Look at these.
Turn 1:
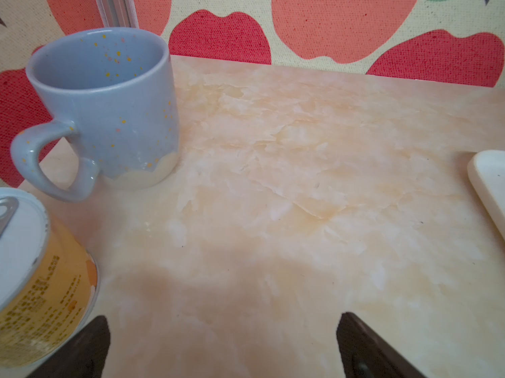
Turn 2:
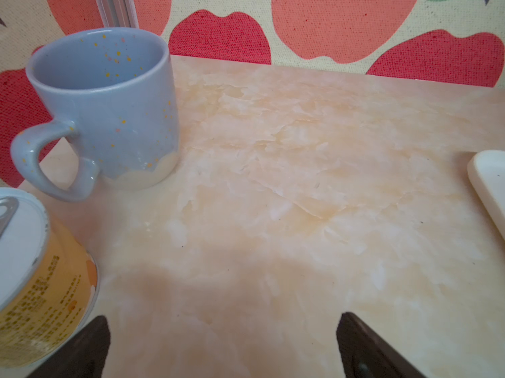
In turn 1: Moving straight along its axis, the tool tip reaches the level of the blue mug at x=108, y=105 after 7.9 cm.
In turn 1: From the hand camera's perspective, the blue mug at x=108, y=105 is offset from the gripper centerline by 7.4 cm up.
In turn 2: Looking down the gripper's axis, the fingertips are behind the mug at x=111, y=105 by 8.0 cm.
